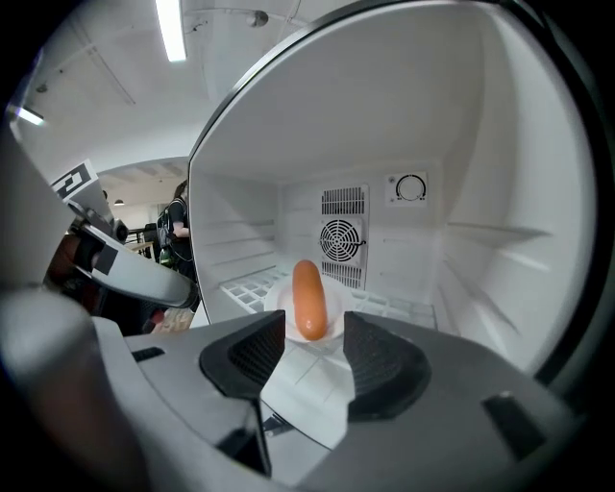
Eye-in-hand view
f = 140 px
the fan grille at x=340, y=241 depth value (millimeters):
278
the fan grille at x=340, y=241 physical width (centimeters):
8
